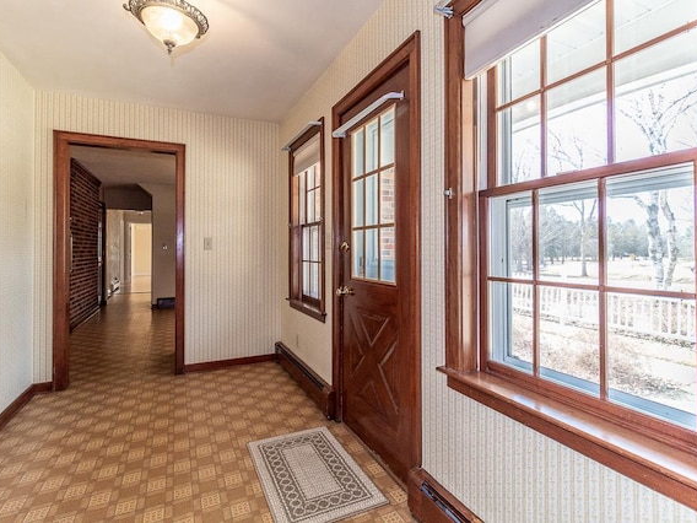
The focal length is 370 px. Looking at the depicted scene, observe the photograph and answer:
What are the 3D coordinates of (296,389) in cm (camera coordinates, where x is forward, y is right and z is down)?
(333, -47, 115)

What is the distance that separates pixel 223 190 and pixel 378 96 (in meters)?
2.29

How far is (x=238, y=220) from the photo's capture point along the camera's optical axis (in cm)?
405

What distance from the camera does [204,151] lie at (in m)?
3.87

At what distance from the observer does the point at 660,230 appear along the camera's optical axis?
39.4 inches

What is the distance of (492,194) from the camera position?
151 centimetres

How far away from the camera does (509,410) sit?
132 centimetres

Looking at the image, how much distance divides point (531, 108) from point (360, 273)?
1.43m

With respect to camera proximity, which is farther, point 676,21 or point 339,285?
point 339,285

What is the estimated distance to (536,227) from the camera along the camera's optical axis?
1.35m

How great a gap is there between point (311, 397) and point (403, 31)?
2676 millimetres

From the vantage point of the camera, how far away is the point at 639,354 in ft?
3.47

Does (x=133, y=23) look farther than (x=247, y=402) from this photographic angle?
No

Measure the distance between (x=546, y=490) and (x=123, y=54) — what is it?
11.6 ft

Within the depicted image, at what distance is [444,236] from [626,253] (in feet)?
2.28

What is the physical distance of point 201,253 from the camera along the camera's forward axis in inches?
153

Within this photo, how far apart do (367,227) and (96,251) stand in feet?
23.2

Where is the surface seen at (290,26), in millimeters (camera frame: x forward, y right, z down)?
(2339, -368, -1482)

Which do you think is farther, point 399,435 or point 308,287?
point 308,287

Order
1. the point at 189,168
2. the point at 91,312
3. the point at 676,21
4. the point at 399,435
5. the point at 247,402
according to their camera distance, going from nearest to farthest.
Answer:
the point at 676,21 < the point at 399,435 < the point at 247,402 < the point at 189,168 < the point at 91,312

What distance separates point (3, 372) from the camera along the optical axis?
274cm

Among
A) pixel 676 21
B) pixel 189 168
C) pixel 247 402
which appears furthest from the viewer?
pixel 189 168

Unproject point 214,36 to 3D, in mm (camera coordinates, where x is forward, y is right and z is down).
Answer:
(2417, -877, -1468)
